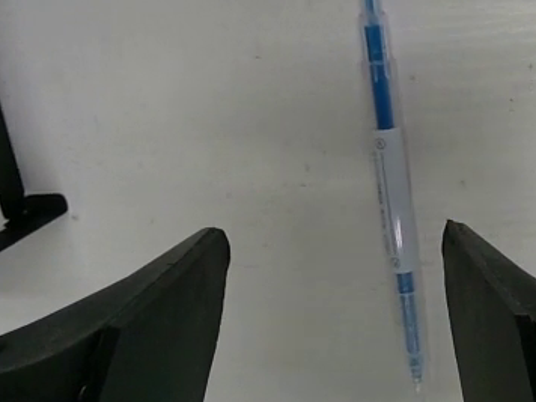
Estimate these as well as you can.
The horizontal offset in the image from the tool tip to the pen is 1.7 centimeters right.
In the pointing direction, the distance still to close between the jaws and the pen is 4.1 centimeters.
